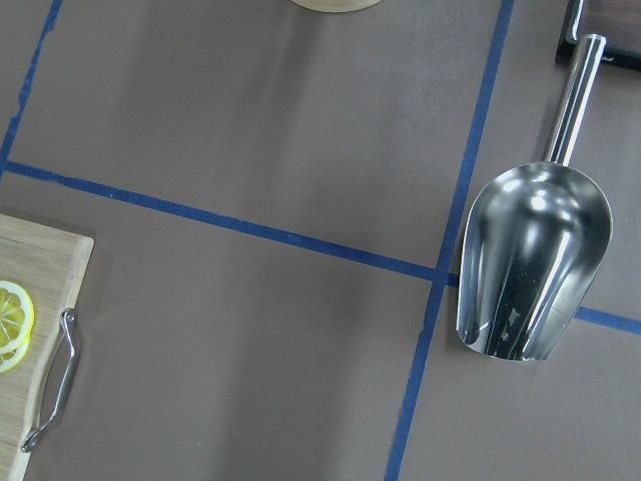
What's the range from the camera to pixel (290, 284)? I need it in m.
0.377 meters
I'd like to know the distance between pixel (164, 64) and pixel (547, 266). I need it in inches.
14.0 inches
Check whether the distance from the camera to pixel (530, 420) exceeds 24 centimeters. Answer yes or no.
yes
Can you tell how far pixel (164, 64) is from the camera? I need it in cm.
41.1 centimeters
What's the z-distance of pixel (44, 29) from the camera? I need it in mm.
427 millimeters
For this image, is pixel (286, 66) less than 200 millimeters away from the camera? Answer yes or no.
no
